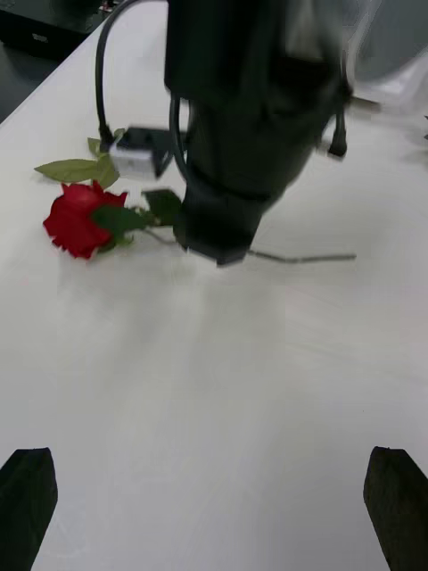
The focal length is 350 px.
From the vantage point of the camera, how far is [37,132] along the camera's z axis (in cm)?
47.9

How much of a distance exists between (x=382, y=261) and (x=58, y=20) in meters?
2.122

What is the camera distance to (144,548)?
259mm

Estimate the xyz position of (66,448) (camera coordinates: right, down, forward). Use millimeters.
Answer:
(-120, 135, 287)

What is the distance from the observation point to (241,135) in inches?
7.60

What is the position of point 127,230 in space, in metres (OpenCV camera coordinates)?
(-0.089, -0.059, 0.373)

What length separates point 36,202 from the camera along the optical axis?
416mm

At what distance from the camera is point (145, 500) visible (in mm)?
274

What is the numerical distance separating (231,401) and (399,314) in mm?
212

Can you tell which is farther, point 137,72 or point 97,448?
point 137,72

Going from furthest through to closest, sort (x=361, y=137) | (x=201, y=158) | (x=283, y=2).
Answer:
1. (x=361, y=137)
2. (x=201, y=158)
3. (x=283, y=2)

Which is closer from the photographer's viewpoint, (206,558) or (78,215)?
(206,558)

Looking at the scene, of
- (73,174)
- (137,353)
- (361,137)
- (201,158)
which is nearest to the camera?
(201,158)

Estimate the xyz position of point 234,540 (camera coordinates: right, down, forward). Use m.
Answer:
(0.018, 0.196, 0.266)

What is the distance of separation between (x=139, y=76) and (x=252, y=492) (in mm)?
610

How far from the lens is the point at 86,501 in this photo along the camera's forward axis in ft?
0.885

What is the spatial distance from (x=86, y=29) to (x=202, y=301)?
1990mm

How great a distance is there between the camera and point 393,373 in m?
0.347

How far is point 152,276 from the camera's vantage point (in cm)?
37.8

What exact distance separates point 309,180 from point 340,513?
387mm

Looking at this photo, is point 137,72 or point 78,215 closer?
point 78,215

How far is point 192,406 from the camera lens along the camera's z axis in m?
0.313

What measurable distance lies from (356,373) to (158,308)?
0.682 ft
